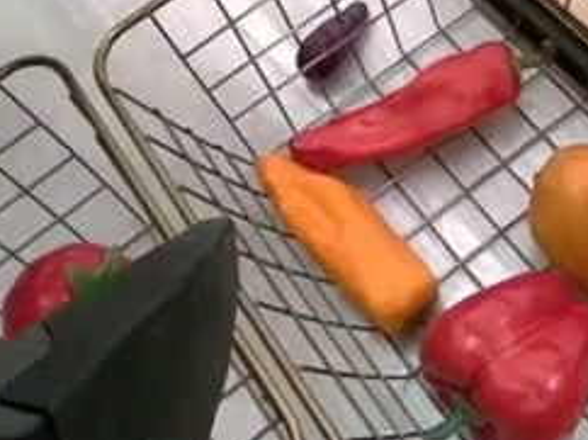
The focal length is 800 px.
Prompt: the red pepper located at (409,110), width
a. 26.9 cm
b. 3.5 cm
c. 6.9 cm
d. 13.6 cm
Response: b. 3.5 cm

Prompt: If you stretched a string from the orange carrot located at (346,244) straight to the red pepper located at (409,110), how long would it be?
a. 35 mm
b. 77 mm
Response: b. 77 mm

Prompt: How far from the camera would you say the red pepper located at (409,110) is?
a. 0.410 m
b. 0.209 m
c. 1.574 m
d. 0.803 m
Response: a. 0.410 m

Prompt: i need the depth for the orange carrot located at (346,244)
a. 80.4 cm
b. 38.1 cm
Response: b. 38.1 cm

